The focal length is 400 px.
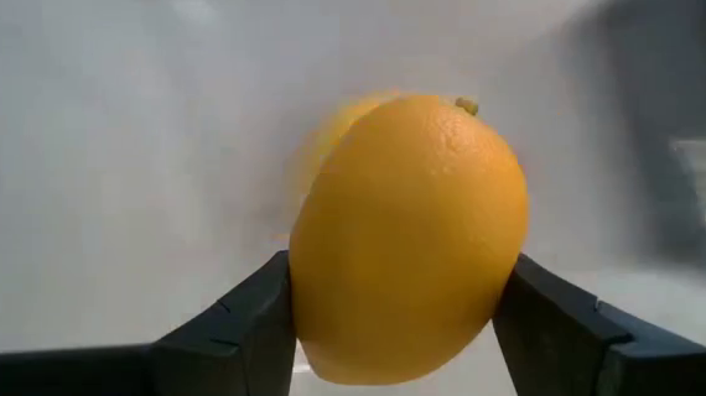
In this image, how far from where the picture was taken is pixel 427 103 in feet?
0.287

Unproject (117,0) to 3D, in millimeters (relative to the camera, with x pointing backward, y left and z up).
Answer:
(-211, 122, 102)

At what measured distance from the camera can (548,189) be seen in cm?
25.2

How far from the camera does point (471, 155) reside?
0.266 ft

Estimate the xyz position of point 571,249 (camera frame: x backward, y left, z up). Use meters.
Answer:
(-0.252, -0.140, -0.033)

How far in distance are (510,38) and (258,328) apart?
253 millimetres

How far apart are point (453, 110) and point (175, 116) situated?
172mm

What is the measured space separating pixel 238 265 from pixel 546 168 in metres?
0.196

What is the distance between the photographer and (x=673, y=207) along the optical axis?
0.267 m

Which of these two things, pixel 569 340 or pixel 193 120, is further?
pixel 193 120

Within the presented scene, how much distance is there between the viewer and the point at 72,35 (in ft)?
0.677

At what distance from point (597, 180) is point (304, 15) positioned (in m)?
0.211

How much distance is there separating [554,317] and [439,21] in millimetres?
217

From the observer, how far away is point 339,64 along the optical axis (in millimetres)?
231

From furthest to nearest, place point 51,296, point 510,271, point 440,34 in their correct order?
point 440,34, point 51,296, point 510,271

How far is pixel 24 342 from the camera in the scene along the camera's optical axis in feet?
0.637

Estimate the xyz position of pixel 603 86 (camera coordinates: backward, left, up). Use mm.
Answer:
(-263, -168, 75)

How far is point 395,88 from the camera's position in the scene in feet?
0.776

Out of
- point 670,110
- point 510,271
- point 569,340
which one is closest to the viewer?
point 569,340

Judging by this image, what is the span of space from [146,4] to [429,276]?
0.711 feet

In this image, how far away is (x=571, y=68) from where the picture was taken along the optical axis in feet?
0.851

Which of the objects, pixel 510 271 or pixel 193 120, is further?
pixel 193 120

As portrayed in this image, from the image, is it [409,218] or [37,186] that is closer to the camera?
[409,218]
